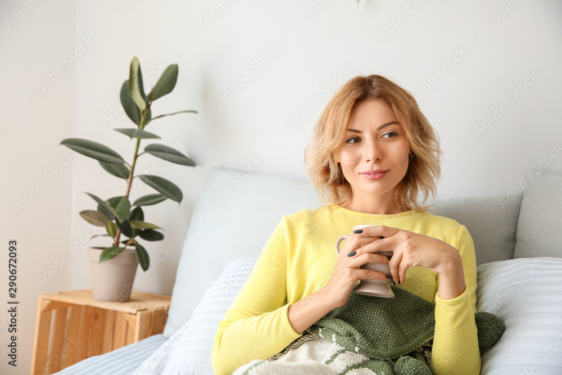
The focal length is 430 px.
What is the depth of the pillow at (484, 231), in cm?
129.7
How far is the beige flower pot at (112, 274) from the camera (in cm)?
177.6
